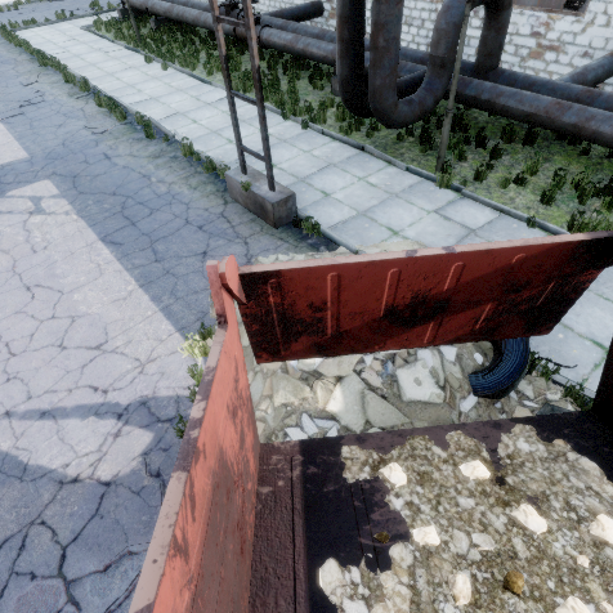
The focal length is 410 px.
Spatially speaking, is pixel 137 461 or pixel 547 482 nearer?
pixel 547 482

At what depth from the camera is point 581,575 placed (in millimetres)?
2300

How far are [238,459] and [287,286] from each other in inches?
52.6

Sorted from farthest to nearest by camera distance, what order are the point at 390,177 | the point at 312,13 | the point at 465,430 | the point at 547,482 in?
the point at 312,13 → the point at 390,177 → the point at 465,430 → the point at 547,482

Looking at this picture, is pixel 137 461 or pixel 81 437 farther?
pixel 81 437

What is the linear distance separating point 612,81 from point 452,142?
5270mm

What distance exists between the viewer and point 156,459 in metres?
5.04

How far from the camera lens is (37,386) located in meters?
5.97

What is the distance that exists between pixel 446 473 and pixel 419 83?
33.5 feet

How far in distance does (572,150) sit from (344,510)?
422 inches

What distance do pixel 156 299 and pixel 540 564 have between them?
254 inches

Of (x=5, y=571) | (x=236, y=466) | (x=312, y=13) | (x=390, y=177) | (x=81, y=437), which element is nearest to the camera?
(x=236, y=466)

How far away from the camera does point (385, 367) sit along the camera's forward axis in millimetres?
4806

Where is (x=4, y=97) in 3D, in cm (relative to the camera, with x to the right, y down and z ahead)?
(-1100, -757, 1558)

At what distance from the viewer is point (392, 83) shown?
854 cm

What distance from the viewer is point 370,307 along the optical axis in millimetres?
3550

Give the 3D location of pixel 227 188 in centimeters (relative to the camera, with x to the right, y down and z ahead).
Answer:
(-183, -270, 975)

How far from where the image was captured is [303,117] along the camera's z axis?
1245 centimetres

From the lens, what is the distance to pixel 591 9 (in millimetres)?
11109

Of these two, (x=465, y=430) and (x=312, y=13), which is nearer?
(x=465, y=430)

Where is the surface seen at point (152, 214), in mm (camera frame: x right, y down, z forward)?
(-3354, -1979, 9157)

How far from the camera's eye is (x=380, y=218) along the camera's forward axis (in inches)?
334

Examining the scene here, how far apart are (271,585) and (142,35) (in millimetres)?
22475
